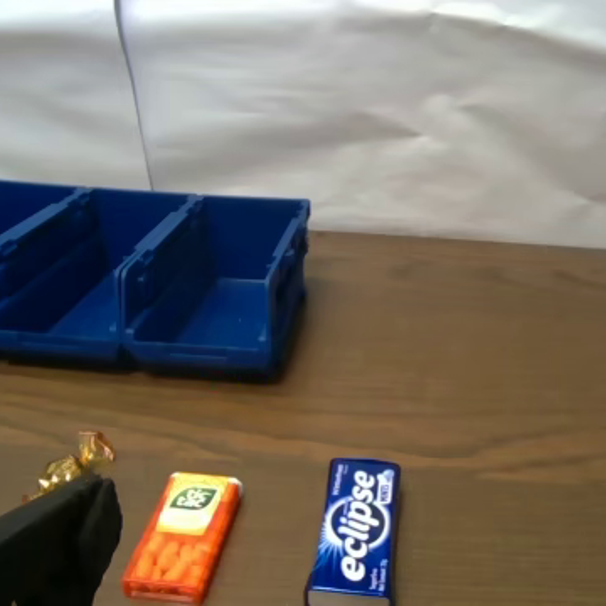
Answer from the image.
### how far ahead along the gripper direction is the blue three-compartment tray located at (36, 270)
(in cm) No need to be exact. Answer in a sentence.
Ignoring sideways offset, the blue three-compartment tray is ahead of the fingertips along the gripper's pointing direction by 30 cm.

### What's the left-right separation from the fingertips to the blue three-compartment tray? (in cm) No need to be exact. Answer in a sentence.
Seen from the wrist camera, the blue three-compartment tray is offset from the fingertips by 26 cm to the left.

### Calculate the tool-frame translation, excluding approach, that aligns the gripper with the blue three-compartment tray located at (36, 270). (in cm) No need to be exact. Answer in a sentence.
It's 26 cm to the left and 10 cm down in the gripper's frame.

